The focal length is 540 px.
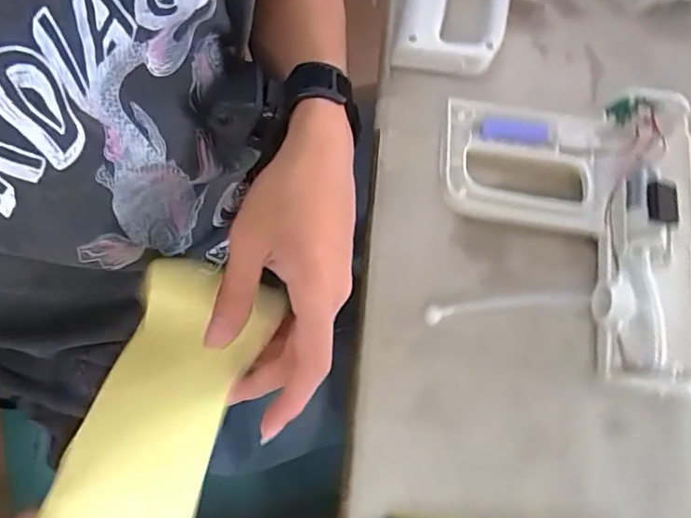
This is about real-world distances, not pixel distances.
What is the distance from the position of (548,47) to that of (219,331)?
37.4 cm

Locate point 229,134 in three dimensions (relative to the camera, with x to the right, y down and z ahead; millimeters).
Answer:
(-72, -77, 332)

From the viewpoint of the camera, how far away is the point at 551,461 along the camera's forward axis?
397 mm

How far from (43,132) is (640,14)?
1.603ft

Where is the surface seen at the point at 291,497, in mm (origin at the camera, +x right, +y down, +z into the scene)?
(-86, 372, 855)

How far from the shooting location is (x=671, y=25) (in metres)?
0.479

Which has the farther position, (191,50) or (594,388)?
(594,388)

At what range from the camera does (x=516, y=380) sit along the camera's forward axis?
0.408m

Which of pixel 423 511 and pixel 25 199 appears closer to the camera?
pixel 25 199

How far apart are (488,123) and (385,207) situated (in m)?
0.102

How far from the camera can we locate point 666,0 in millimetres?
473

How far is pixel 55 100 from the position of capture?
0.221 m

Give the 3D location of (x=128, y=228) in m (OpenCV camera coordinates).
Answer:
(-0.129, -0.018, 0.315)

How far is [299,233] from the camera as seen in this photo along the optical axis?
11.07 inches

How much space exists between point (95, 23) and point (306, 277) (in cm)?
15.1

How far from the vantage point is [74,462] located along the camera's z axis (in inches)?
13.35

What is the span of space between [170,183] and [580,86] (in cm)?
34.9

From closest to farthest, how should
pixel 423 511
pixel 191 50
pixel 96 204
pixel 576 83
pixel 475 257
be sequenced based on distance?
1. pixel 96 204
2. pixel 191 50
3. pixel 423 511
4. pixel 475 257
5. pixel 576 83

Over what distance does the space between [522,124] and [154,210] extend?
0.281m

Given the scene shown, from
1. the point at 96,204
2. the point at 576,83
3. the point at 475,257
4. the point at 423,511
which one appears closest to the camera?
the point at 96,204

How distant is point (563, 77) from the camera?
466mm

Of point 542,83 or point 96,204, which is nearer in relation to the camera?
point 96,204

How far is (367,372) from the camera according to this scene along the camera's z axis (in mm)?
401
